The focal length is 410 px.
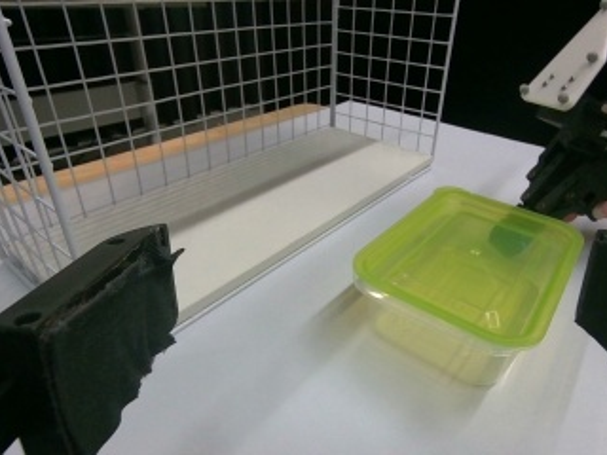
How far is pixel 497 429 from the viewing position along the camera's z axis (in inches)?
8.06

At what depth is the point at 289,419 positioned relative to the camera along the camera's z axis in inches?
8.39

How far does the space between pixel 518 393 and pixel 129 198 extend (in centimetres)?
34.8

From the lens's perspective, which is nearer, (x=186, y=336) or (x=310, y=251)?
(x=186, y=336)

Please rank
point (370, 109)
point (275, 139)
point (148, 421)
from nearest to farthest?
1. point (148, 421)
2. point (275, 139)
3. point (370, 109)

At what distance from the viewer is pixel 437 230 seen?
327mm

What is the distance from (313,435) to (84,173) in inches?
14.41

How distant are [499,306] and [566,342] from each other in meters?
0.046

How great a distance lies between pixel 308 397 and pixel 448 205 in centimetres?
18.8

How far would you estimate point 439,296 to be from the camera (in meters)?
0.287

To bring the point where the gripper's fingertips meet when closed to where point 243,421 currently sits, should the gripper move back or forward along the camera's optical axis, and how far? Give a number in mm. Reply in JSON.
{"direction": "forward", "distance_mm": 100}

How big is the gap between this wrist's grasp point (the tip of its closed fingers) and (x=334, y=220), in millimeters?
255

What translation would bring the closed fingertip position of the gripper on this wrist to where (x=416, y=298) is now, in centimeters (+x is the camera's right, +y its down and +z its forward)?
(4.7, 3.4, 12.3)

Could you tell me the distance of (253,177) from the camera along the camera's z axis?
43.2 cm

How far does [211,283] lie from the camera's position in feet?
0.941

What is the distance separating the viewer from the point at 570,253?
0.258 m

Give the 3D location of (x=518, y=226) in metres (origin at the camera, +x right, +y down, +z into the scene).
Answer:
(0.163, -0.001, 0.298)

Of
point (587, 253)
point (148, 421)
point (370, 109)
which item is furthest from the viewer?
point (370, 109)

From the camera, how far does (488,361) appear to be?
242 millimetres

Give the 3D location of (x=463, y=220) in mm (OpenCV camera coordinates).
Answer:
(130, -5, 325)

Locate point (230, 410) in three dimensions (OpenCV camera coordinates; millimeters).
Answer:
(-38, 96, 218)

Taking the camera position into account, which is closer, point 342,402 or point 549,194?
point 342,402

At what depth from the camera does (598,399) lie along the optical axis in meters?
0.218

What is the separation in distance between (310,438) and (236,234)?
0.581ft

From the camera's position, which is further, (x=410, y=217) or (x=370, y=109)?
(x=370, y=109)

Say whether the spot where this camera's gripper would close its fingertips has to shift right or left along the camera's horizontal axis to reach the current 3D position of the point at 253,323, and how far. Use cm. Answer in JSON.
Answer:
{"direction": "left", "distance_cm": 5.1}

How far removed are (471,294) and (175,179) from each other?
300 millimetres
